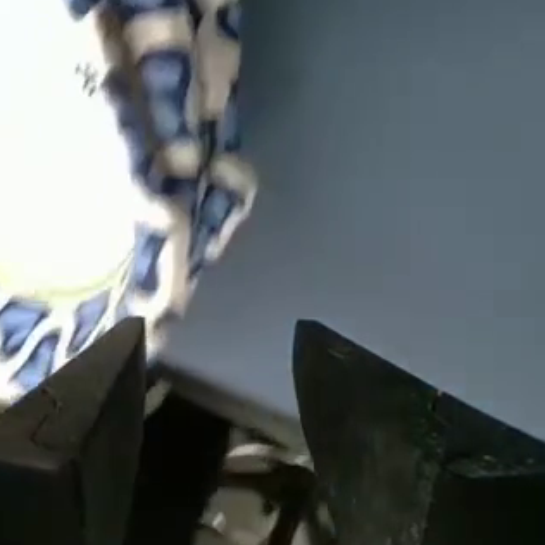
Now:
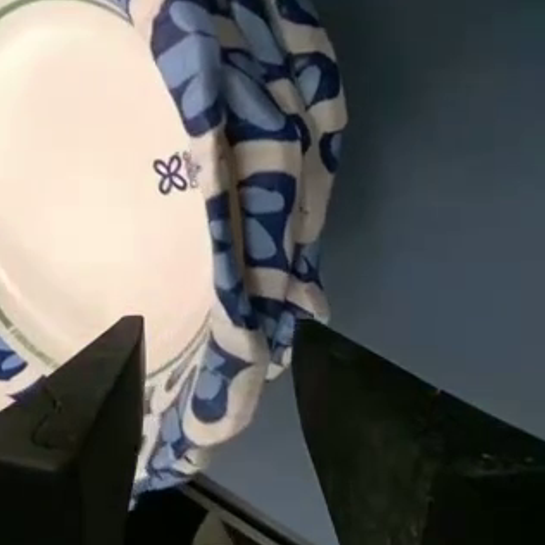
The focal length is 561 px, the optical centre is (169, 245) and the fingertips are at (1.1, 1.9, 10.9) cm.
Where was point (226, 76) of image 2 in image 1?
out of view
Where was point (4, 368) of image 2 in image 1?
out of view
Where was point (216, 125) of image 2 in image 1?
[95, 3]
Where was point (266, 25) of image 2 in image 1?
out of view
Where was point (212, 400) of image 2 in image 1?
[147, 277]
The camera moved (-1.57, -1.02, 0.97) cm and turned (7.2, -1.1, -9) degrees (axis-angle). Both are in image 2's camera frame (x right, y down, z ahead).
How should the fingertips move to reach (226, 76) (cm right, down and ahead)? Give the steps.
In image 1: out of view, so can't triangulate
Depth ≈ 9.9 cm
Right of the camera = (x − centre x) × depth / focal length = (226 − 169) × 9.9 / 561 = 1.0 cm
Down from the camera = (y − centre y) × depth / focal length = (76 − 245) × 9.9 / 561 = -3.0 cm
From the fingertips = (right, down, depth) − fingertips = (1.0, -3.0, 9.9) − (1.1, 1.9, 10.9) = (-0.1, -4.9, -1.0) cm
If I closed now, would that point be between the fingertips? no
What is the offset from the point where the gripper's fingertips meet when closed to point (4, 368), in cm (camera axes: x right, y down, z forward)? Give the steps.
In image 1: out of view, so can't triangulate
Depth ≈ 18.7 cm
Right of the camera = (x − centre x) × depth / focal length = (4 − 169) × 18.7 / 561 = -5.5 cm
Down from the camera = (y − centre y) × depth / focal length = (368 − 245) × 18.7 / 561 = 4.1 cm
From the fingertips = (right, down, depth) − fingertips = (-5.5, 4.1, 18.7) − (1.1, 1.9, 10.9) = (-6.6, 2.2, 7.8) cm
If I closed now, would that point be between the fingertips? no
